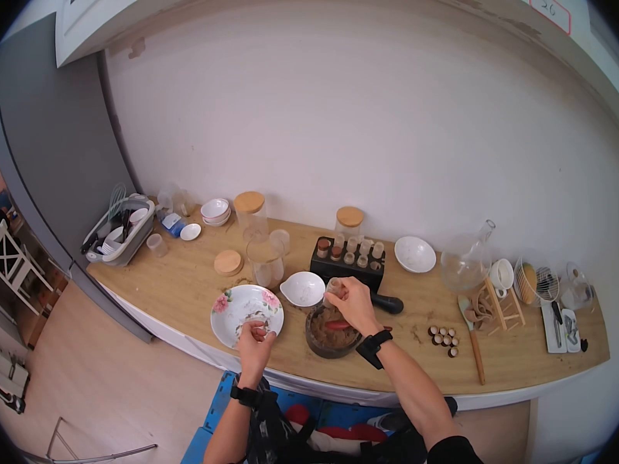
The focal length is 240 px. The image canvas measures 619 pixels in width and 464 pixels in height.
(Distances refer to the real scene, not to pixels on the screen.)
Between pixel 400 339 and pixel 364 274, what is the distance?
21.7 centimetres

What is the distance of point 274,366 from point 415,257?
0.576m

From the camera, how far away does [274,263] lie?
24.43 inches

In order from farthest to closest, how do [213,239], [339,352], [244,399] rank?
[213,239] > [339,352] > [244,399]

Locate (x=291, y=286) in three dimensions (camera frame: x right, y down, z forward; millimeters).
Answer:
(-52, 156, 670)

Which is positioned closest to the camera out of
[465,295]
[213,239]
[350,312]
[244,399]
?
[244,399]

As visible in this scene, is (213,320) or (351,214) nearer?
(213,320)

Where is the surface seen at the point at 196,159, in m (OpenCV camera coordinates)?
(-0.413, -0.266, 0.770)

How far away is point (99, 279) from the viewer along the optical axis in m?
0.673

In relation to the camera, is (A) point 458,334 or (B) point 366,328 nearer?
(B) point 366,328

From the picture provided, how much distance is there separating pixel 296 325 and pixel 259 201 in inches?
15.20

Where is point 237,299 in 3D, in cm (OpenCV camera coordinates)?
(-20.5, 19.4, 63.9)

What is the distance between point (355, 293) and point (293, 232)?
1.482ft

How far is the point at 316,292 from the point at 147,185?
2.809ft

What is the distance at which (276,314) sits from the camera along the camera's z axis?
611mm

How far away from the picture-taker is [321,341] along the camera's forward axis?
0.500m

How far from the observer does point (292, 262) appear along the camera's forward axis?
776mm

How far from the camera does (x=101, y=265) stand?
0.690m

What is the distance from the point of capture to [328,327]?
0.550 m

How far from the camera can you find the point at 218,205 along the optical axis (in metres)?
0.855

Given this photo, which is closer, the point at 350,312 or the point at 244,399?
the point at 244,399

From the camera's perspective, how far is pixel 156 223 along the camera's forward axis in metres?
0.862

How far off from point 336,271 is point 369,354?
0.301m
